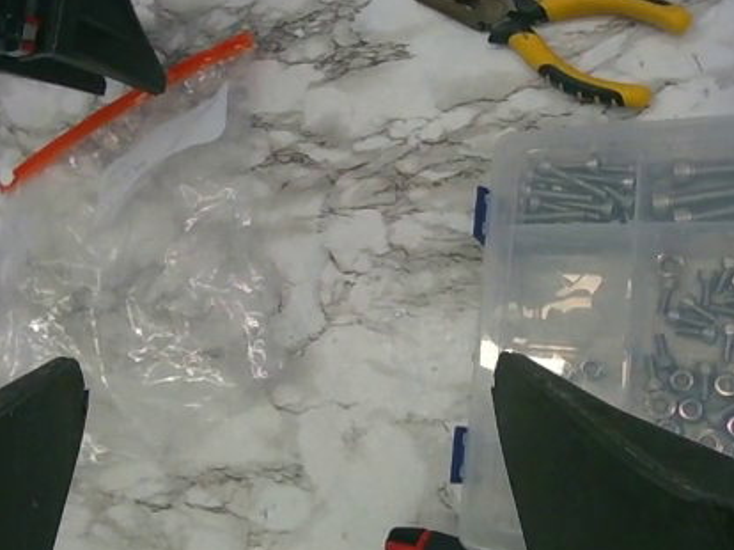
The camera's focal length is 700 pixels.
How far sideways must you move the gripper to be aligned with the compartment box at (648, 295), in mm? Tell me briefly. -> 164 mm to the right, more or less.
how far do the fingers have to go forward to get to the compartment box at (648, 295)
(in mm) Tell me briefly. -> Still 122 mm.
